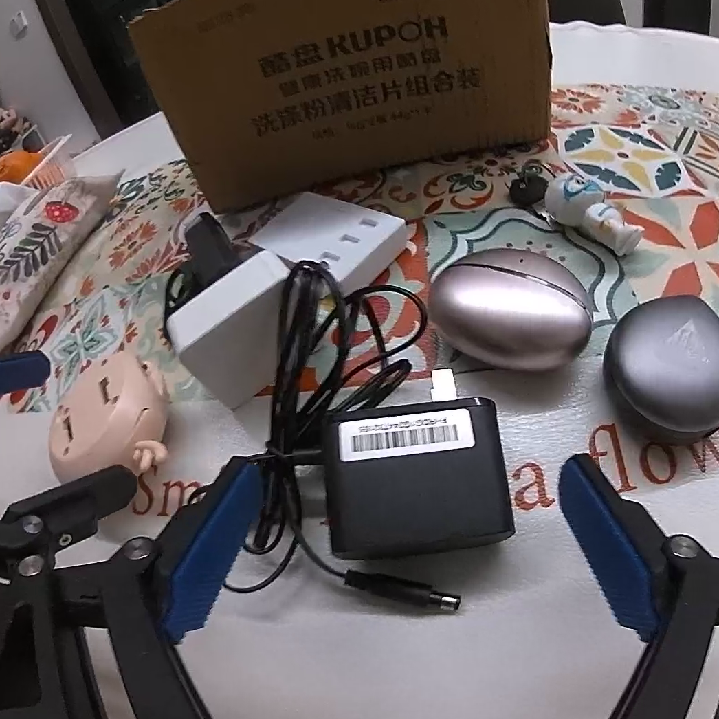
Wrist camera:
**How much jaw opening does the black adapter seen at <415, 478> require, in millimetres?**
I'd estimate 50 mm.

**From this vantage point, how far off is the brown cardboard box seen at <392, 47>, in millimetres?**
184 mm from the camera.

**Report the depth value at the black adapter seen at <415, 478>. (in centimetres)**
It's 11.1 cm away.

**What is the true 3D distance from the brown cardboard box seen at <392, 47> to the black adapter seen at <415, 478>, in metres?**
Close to 0.207 m.

